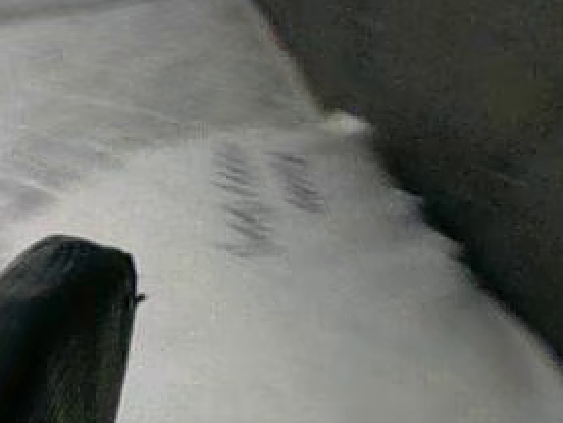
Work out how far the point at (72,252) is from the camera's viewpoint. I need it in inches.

It's roughly 3.6 inches from the lens.

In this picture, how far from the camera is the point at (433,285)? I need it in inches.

Somewhere near 18.9 inches.

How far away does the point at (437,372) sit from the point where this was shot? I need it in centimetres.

I'd say 41.5 centimetres.

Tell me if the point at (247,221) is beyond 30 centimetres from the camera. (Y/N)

Y

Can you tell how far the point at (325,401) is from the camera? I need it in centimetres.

It's about 39.9 centimetres away.

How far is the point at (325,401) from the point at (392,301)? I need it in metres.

That's roughly 0.085 metres.

